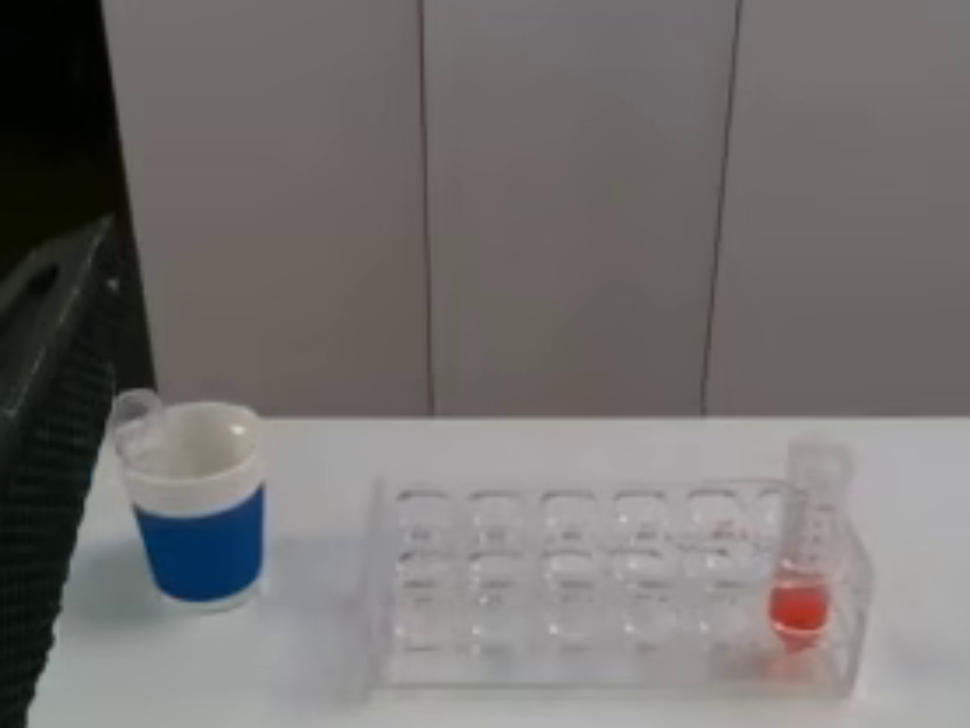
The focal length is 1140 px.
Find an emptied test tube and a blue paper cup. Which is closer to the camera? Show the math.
Emptied test tube: pixel (817, 470), depth ~ 50.8 cm
Blue paper cup: pixel (187, 446), depth ~ 61.0 cm
Compare the depths: 50.8 < 61.0
Closer to the camera: emptied test tube
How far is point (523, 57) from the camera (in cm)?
146.6
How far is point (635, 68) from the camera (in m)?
1.460
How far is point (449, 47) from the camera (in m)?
1.466
